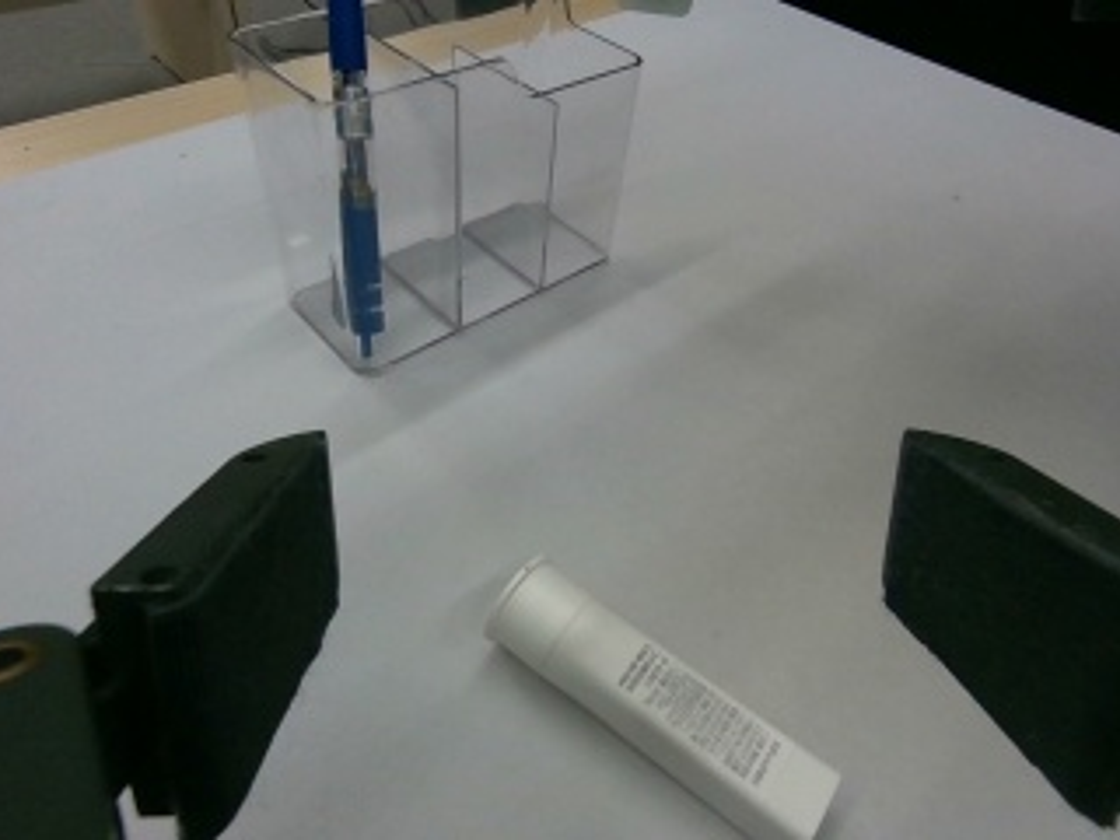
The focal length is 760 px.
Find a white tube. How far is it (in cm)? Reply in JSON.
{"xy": [659, 719], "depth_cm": 17.4}
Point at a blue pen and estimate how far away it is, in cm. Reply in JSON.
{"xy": [355, 194], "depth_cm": 22.1}
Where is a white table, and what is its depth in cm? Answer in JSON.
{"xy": [936, 264], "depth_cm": 35.1}
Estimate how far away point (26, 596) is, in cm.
20.6
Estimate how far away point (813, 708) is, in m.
0.201
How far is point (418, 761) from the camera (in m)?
0.184
